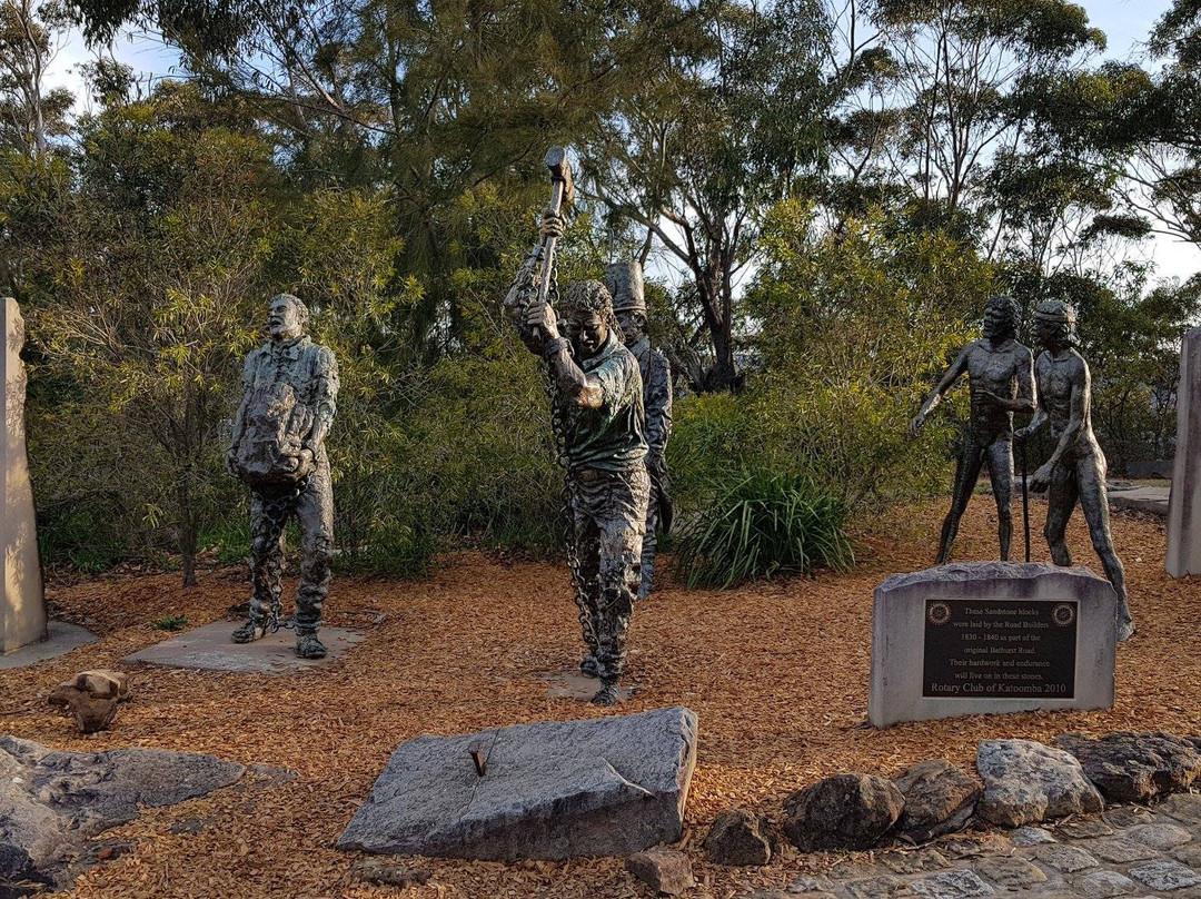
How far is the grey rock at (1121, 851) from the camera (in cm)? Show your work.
Endpoints: (1083, 844), (1158, 855)
Actual size ~ 25.6 cm
Apparent size = sqrt((1158 - 1083)**2 + (855 - 844)**2) = 76 px
Focal length ~ 1020 px
Distance from the camera = focal length * actual size / apparent size = 1020 * 25.6 / 76 = 343.6 cm
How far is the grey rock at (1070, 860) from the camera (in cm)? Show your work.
Endpoints: (1034, 855), (1098, 862)
Actual size ~ 21.2 cm
Apparent size = sqrt((1098 - 1034)**2 + (862 - 855)**2) = 64 px
Distance from the camera = focal length * actual size / apparent size = 1020 * 21.2 / 64 = 337.9 cm
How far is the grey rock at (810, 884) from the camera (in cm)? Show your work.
Endpoints: (788, 886), (834, 883)
Actual size ~ 14.7 cm
Apparent size = sqrt((834 - 788)**2 + (886 - 883)**2) = 46 px
Distance from the camera = focal length * actual size / apparent size = 1020 * 14.7 / 46 = 326.0 cm
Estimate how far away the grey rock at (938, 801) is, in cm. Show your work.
Endpoints: (896, 785), (981, 785)
Actual size ~ 29.7 cm
Apparent size = 981 - 896 = 85 px
Distance from the camera = focal length * actual size / apparent size = 1020 * 29.7 / 85 = 356.4 cm
